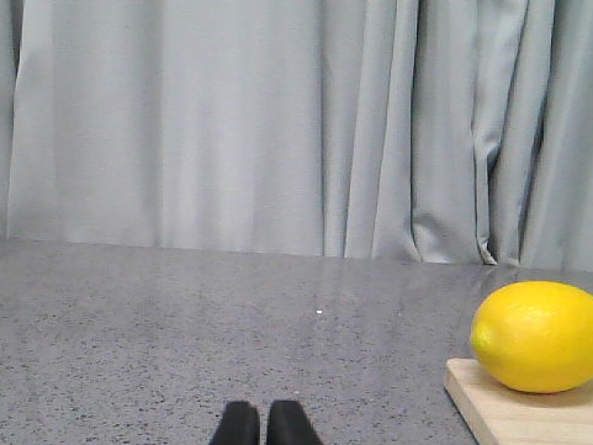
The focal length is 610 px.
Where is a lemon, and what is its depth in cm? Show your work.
Location: (544, 335)
Endpoints: (543, 281), (543, 392)
Size in the image = 392 - 281 = 111 px
Real size: about 6.5 cm
Depth = focal length * real size / size in the image = 610 * 6.5 / 111 = 35.7 cm
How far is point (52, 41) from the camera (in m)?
0.658
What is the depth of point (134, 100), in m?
0.691
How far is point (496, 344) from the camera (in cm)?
34.3
